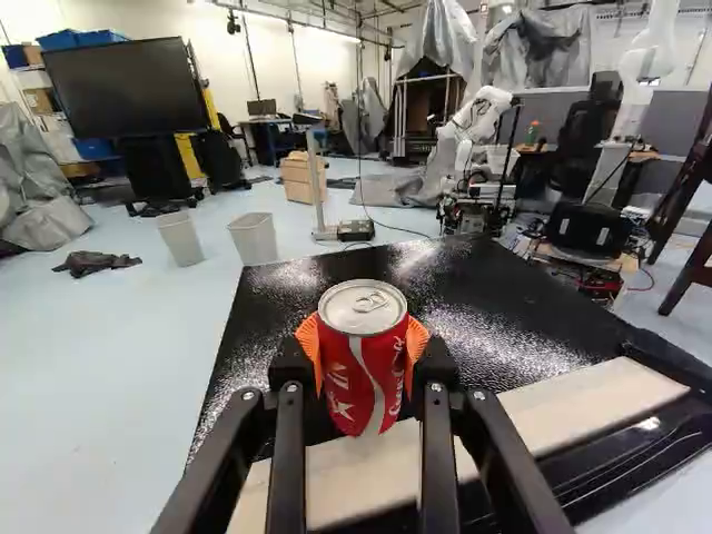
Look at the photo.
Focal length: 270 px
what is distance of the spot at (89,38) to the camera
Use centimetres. 274 centimetres
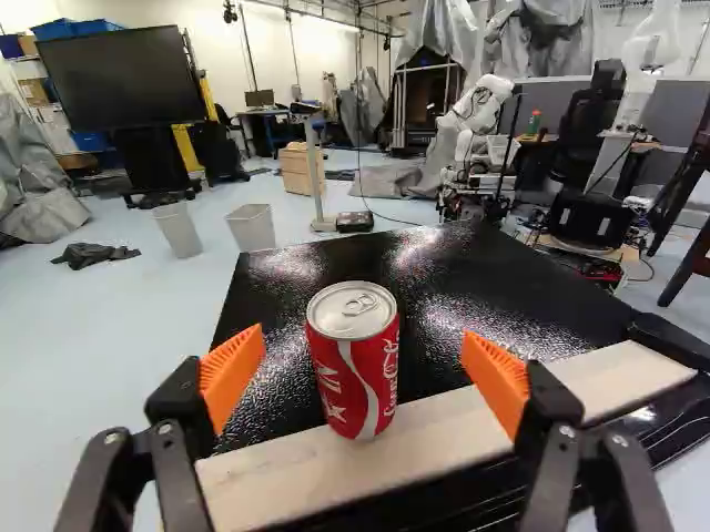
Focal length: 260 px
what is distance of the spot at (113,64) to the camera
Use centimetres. 266 centimetres
